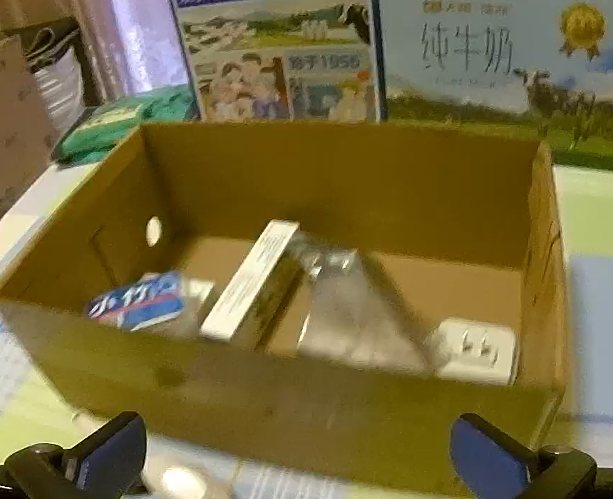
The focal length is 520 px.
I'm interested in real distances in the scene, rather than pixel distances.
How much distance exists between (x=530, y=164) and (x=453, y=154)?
0.188ft

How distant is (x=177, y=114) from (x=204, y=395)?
44.5cm

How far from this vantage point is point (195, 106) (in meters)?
0.621

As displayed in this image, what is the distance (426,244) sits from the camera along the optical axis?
0.442 meters

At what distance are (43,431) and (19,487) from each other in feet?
1.154

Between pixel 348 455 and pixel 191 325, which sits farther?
pixel 191 325

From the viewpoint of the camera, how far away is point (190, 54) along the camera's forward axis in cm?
57.3

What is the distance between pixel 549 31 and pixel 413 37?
137 mm

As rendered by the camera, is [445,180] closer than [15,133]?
Yes

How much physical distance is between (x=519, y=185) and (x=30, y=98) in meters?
1.402

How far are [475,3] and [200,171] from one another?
306 mm

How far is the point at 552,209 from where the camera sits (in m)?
0.287

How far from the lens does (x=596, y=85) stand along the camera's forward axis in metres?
0.469

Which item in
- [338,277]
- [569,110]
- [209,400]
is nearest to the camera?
[209,400]

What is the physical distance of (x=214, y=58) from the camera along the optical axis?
0.572 meters

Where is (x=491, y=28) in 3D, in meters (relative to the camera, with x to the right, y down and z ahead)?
(0.180, -0.218, 0.470)

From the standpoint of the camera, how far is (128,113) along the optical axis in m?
0.658

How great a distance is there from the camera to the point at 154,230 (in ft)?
1.586

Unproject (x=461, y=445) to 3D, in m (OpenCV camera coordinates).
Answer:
(0.036, 0.044, 0.113)

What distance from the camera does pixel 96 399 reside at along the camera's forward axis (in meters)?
0.344

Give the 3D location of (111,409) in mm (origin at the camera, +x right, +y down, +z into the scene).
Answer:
(-137, 111, 347)

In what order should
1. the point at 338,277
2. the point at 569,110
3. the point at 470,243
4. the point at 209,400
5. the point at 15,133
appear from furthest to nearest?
the point at 15,133
the point at 569,110
the point at 470,243
the point at 338,277
the point at 209,400

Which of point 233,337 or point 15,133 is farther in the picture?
point 15,133
